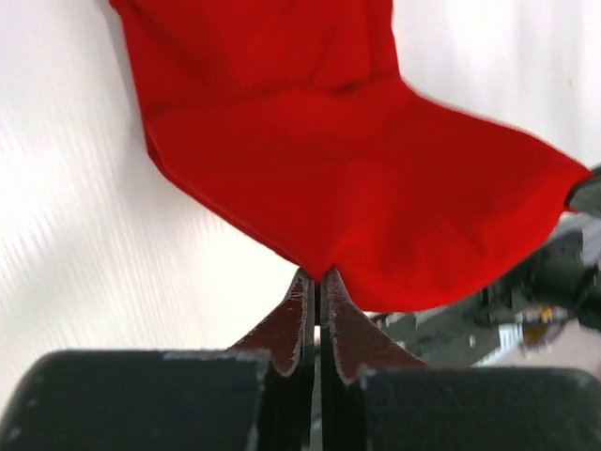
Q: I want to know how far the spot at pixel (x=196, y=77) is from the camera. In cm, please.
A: 26.2 centimetres
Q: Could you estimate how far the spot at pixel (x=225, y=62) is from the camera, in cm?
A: 26.4 centimetres
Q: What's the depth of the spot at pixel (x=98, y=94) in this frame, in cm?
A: 24.7 centimetres
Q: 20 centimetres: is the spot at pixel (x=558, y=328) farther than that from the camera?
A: yes
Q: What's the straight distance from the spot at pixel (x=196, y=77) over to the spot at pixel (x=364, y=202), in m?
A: 0.140 metres
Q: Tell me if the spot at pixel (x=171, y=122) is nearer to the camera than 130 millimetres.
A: no
